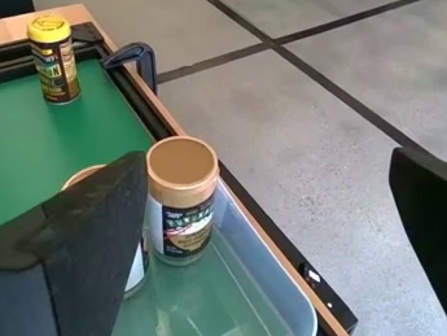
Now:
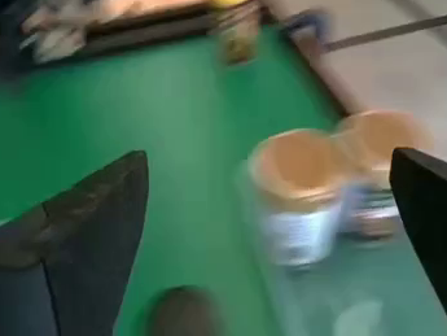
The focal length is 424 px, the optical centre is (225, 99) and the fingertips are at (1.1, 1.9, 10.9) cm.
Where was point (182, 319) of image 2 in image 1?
out of view
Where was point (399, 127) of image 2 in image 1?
[200, 149]
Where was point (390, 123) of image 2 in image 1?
[188, 146]
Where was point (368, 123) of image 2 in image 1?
[155, 151]
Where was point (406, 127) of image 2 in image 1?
[208, 148]
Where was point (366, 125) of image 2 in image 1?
[153, 152]
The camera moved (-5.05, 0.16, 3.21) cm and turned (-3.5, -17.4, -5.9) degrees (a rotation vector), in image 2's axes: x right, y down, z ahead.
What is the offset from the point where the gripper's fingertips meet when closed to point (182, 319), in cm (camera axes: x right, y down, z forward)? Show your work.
Match in image 1: out of view, so can't triangulate
Depth ≈ 23.5 cm
Right of the camera = (x − centre x) × depth / focal length = (182 − 225) × 23.5 / 424 = -2.4 cm
Down from the camera = (y − centre y) × depth / focal length = (319 − 99) × 23.5 / 424 = 12.2 cm
Offset = (right, down, depth) − fingertips = (-2.4, 12.2, 23.5) − (1.1, 1.9, 10.9) = (-3.5, 10.3, 12.6) cm
Between the fingers? no
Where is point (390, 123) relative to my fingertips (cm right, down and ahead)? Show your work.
Match in image 1: (188, 146)
Lens distortion: small
Corrected for the turn = (188, 146) rotated by (3.5, 17.4, 5.9) degrees = (315, 123)
Parallax in x = 315 − 390 = -75 px
Pixels from centre = 315 − 225 = 90 px
Depth = (focal length × move right − pixels from centre × move ahead) / parallax = (424 × (-5.05) − 90 × 3.21) / (-75) = (-2141.2 − 288.9) / (-75) = -2430.1 / (-75) = 32.4 cm
Right of the camera = (x − centre x) × depth / focal length = (390 − 225) × 32.4 / 424 = 12.6 cm
Down from the camera = (y − centre y) × depth / focal length = (123 − 99) × 32.4 / 424 = 1.8 cm
Offset = (right, down, depth) − fingertips = (12.6, 1.8, 32.4) − (1.1, 1.9, 10.9) = (11.5, -0.1, 21.5) cm
Between the fingers? no
